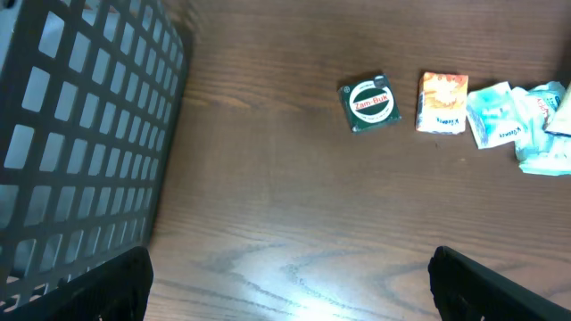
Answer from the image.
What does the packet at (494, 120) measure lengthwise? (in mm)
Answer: 73 mm.
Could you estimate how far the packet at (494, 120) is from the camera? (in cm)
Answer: 35.1 cm.
